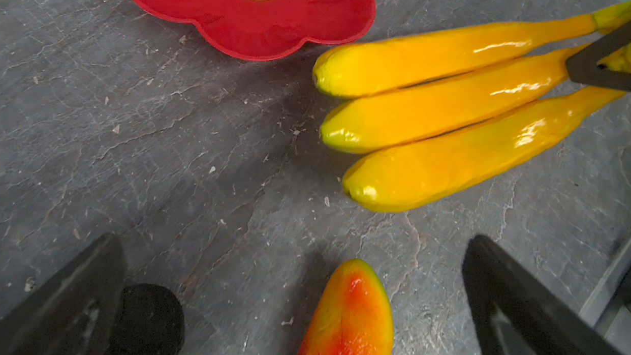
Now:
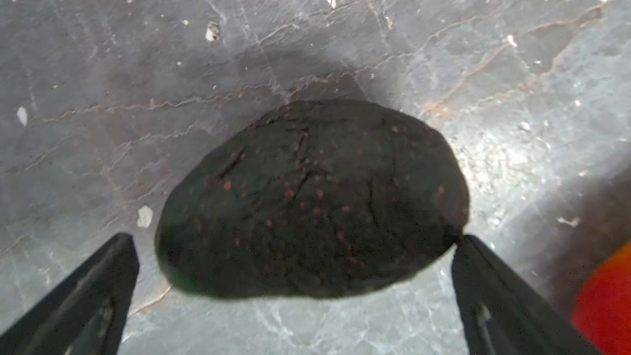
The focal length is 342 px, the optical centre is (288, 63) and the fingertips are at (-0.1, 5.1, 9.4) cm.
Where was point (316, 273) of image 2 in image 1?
out of view
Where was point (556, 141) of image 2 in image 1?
[264, 271]
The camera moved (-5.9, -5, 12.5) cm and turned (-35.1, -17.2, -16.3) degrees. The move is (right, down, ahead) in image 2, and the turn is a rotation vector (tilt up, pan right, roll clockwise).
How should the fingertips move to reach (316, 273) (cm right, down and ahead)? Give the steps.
In image 1: out of view, so can't triangulate
Estimated depth ~ 8.7 cm
Right of the camera ~ 0.7 cm
Down from the camera ~ 5.0 cm
From the fingertips = (right, down, depth) - fingertips = (0.7, 5.0, 8.7) - (-0.1, 5.1, 9.4) = (0.8, -0.1, -0.7) cm
If I closed now, would that point be between the fingertips? yes
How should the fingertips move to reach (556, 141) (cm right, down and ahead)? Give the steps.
In image 1: (264, 271)
Lens distortion: small
Corrected for the turn = (264, 271) rotated by (35.1, 17.2, 16.3) degrees = (344, 43)
Shift in x = 344 - 556 = -212 px
Pixels from centre = 344 - 288 = 56 px
Depth = (focal length * move right - pixels from centre * move ahead) / shift = (342 * (-5.9) - 56 * 12.5) / (-212) = (-2017.8 - 700) / (-212) = -2717.8 / (-212) = 12.8 cm
Right of the camera ~ 10.0 cm
Down from the camera ~ 2.7 cm
From the fingertips = (right, down, depth) - fingertips = (10.0, 2.7, 12.8) - (-0.1, 5.1, 9.4) = (10.1, -2.4, 3.4) cm
If I closed now, would that point be between the fingertips? no
